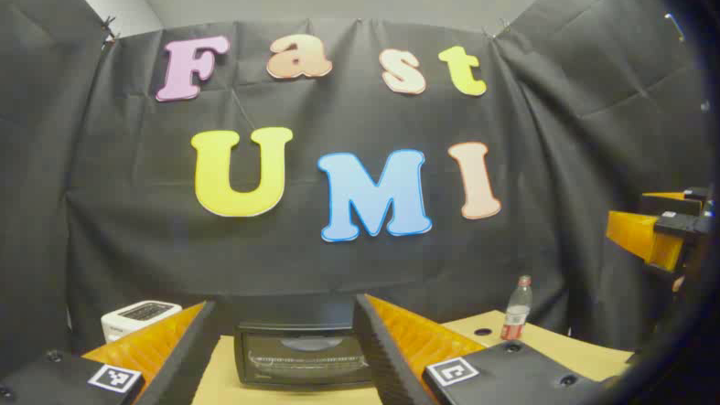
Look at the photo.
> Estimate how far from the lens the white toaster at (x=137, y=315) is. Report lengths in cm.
~51.0 centimeters
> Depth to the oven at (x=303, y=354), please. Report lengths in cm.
~52.2 centimeters
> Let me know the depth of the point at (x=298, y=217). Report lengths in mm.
~925 millimeters
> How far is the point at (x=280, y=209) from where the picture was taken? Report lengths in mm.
~914 millimeters
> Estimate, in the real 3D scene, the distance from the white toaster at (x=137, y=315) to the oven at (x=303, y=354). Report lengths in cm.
~41.3 centimeters
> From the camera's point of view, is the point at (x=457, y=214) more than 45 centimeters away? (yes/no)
yes
